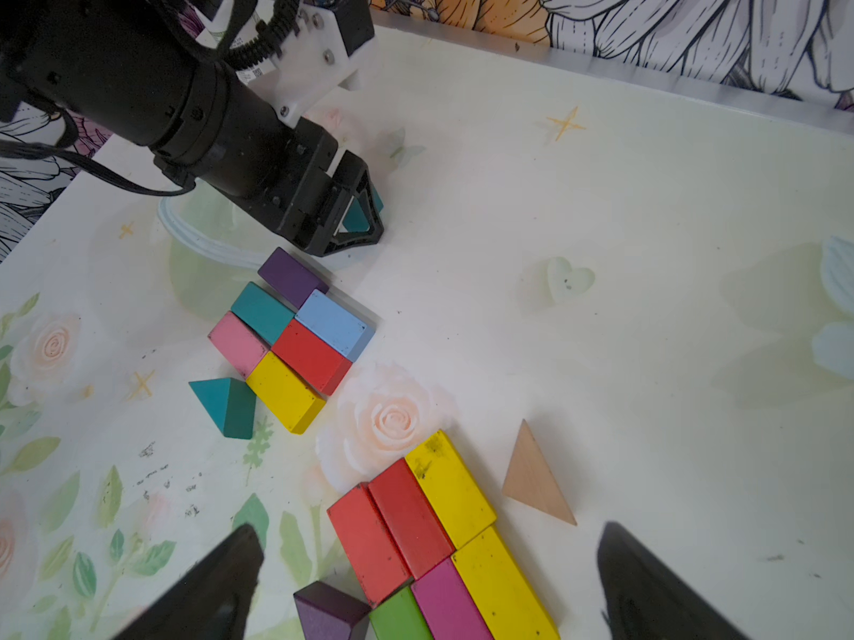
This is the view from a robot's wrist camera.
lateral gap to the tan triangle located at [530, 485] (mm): right by 56
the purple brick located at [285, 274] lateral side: left
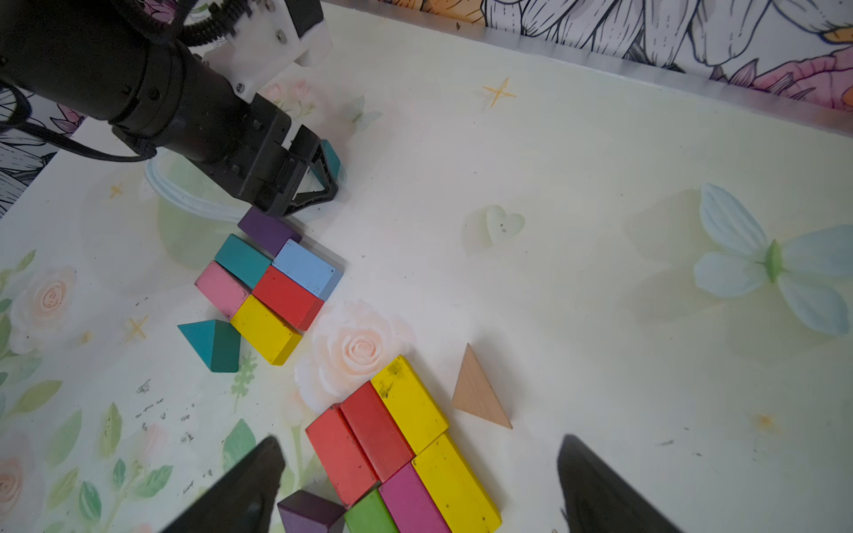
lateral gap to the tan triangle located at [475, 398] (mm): right by 36
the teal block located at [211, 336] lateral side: left
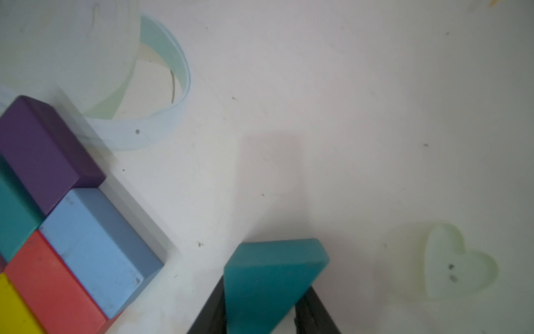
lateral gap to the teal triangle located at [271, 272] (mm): right by 3
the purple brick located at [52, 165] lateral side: left
